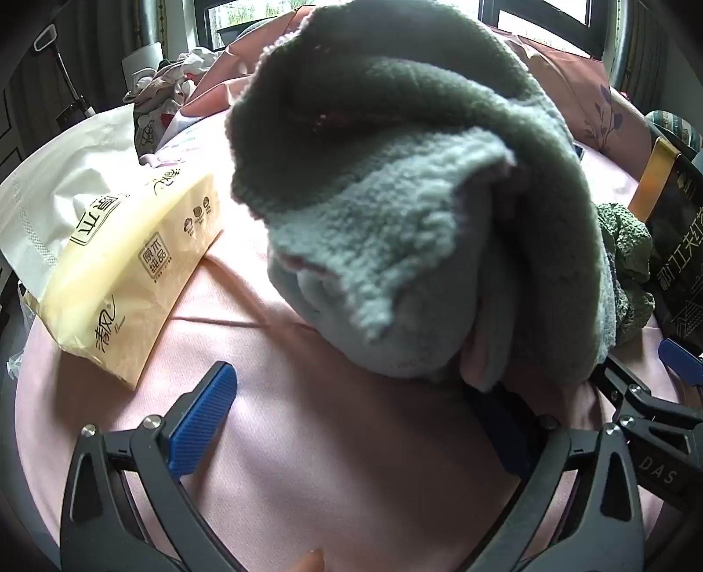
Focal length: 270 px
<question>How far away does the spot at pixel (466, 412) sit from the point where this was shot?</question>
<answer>9.0 cm</answer>
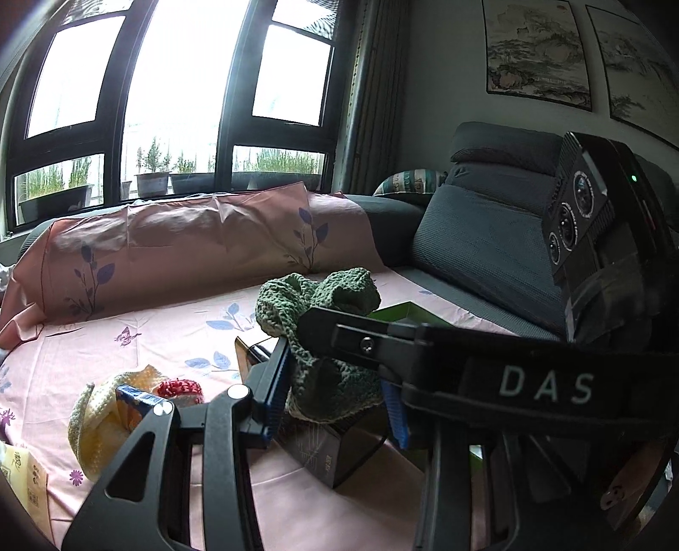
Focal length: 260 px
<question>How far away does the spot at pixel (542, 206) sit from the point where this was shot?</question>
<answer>70.1 cm</answer>
